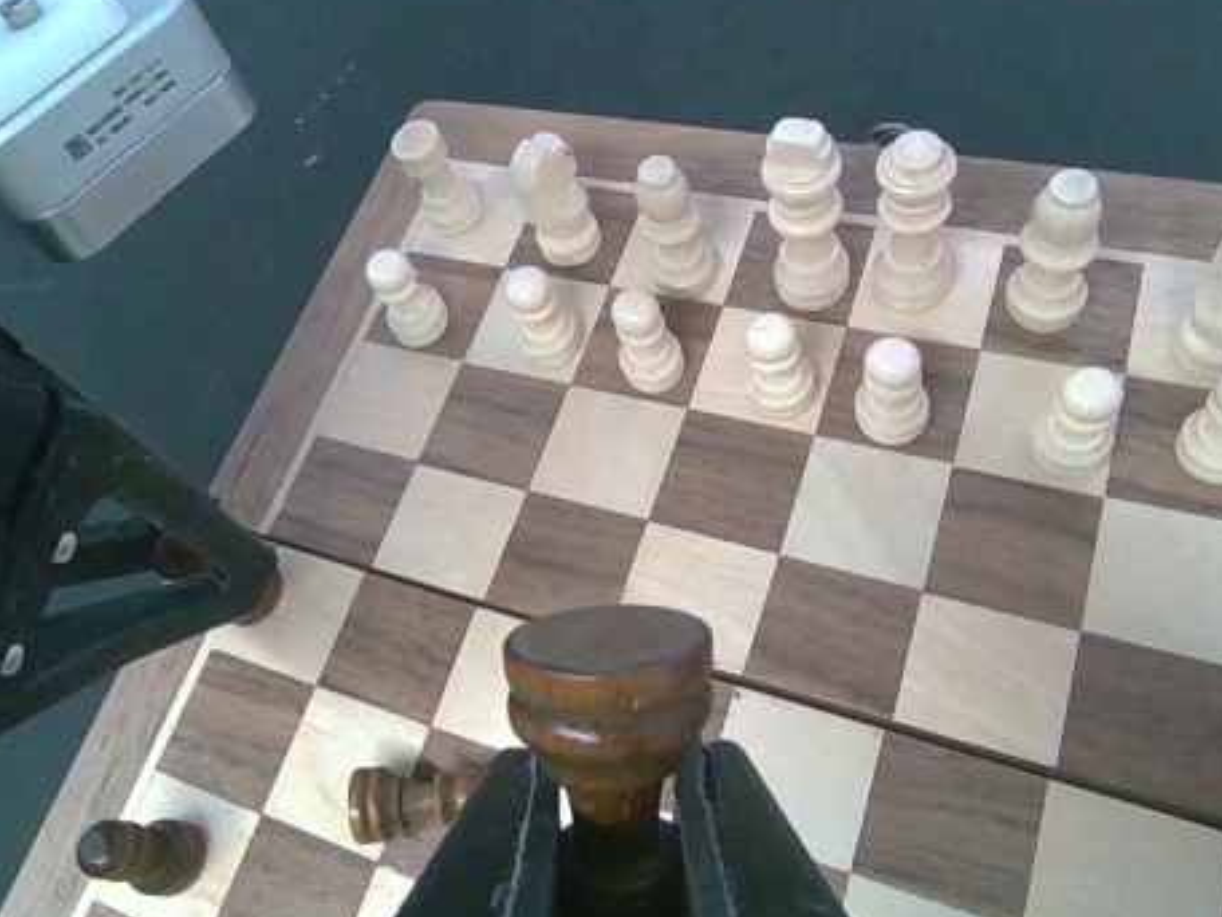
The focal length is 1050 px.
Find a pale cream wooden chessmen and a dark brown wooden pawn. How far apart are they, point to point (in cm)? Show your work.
Pale cream wooden chessmen: at (799, 159), depth: about 21.3 cm
Dark brown wooden pawn: at (156, 856), depth: about 21.7 cm
Offset in the image plane: about 19.6 cm
Depth offset = 21.7 - 21.3 = 0.4 cm
Distance = sqrt(offset in the image plane^2 + depth offset^2) = sqrt(19.6^2 + 0.4^2) = 19.6 cm
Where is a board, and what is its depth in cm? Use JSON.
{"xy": [1188, 762], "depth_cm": 19.1}
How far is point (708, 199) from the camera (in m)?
0.276
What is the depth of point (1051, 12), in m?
0.307
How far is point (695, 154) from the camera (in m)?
0.284
